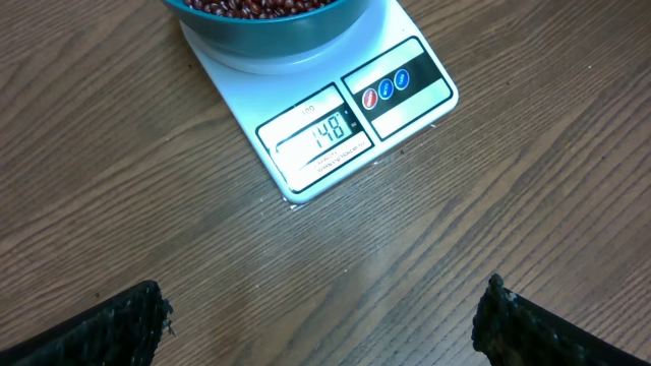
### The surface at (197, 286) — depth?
9.2 inches.

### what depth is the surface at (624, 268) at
9.5 inches.

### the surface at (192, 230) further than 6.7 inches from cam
Yes.

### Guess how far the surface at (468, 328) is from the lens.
9.1 inches.

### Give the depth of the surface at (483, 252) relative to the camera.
9.5 inches.

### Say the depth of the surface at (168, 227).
9.4 inches.

